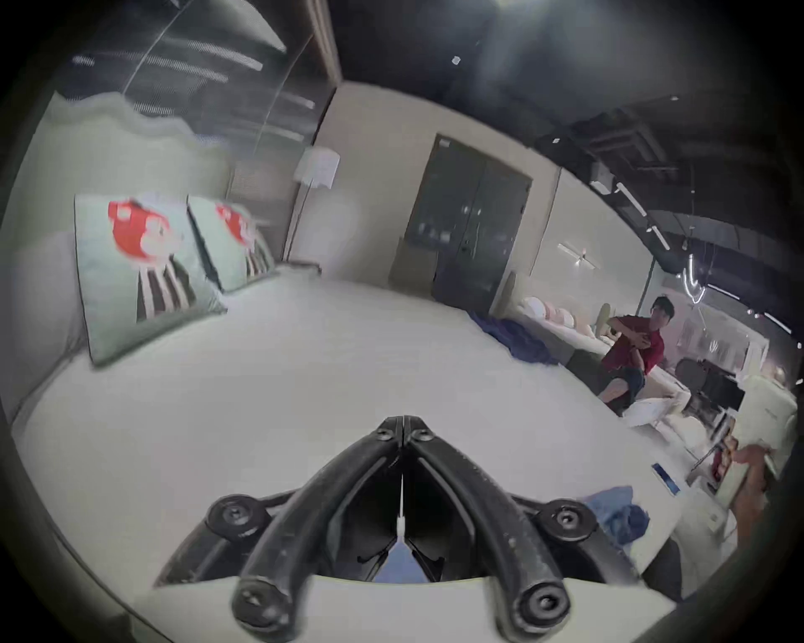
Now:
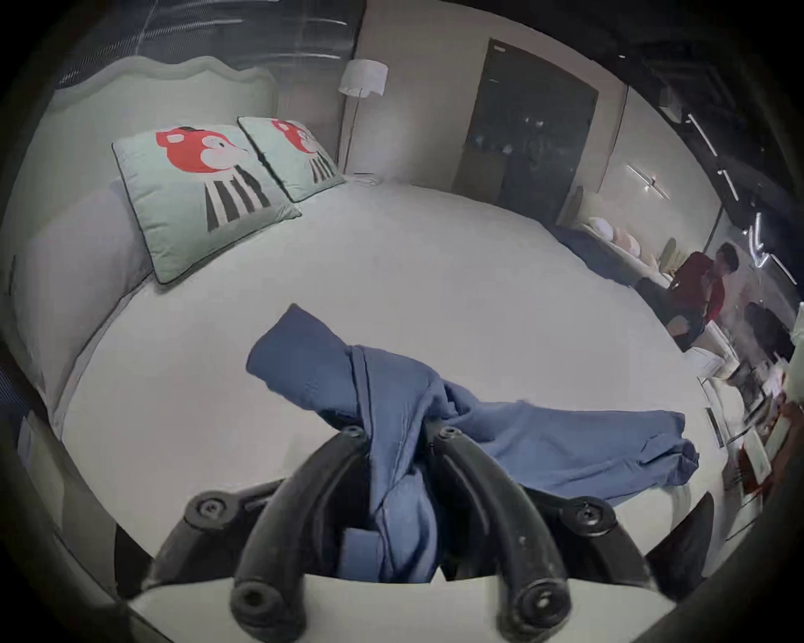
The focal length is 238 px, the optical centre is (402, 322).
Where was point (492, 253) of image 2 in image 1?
[406, 359]
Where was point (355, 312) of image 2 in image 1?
[253, 431]
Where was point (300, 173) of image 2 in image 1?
[234, 265]
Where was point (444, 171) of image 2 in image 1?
[381, 263]
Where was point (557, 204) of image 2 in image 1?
[492, 289]
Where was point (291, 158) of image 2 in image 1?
[228, 248]
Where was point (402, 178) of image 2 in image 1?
[339, 271]
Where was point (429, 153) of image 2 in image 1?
[370, 245]
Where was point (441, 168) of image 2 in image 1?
[381, 261]
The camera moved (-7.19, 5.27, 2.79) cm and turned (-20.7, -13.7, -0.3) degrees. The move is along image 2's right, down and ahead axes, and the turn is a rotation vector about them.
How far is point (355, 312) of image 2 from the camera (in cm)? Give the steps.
In image 1: (253, 431)
Lens distortion: too large to triangulate
Estimated depth ≈ 32.7 cm
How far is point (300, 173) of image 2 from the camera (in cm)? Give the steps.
In image 1: (234, 265)
Lens distortion: too large to triangulate
Estimated depth ≈ 67.2 cm
